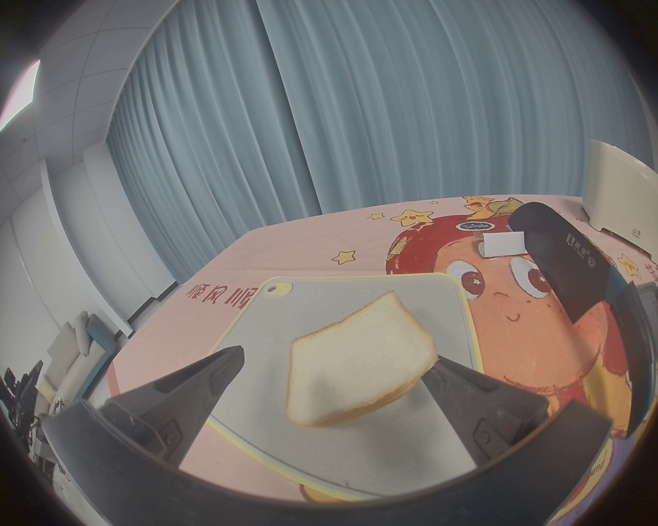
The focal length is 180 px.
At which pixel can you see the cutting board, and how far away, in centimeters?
(259,329), 18.6 centimeters

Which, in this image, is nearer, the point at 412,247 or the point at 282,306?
the point at 282,306

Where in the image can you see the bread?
[356,362]

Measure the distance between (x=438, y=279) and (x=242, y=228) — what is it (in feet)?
4.560

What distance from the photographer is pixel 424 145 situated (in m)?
0.649

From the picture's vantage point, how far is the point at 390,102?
0.585 m

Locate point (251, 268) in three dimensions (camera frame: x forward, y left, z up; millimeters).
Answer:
(332, 151, -11)

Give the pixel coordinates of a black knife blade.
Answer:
(564, 264)

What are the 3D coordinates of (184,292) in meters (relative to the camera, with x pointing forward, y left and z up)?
(0.345, 0.339, -0.070)

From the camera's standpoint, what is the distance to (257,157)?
35.75 inches

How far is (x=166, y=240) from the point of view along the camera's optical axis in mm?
1805

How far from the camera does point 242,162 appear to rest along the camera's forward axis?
96.0 cm

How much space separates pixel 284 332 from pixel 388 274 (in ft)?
0.440

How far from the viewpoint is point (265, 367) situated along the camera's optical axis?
5.67 inches

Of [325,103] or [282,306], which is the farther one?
[325,103]

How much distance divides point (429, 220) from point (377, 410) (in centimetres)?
29.7

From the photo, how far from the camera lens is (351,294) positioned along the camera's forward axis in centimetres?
19.3

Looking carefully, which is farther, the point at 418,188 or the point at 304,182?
the point at 304,182

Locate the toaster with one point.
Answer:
(619,198)

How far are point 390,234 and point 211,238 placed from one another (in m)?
1.680

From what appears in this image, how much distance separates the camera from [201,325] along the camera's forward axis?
0.738 feet
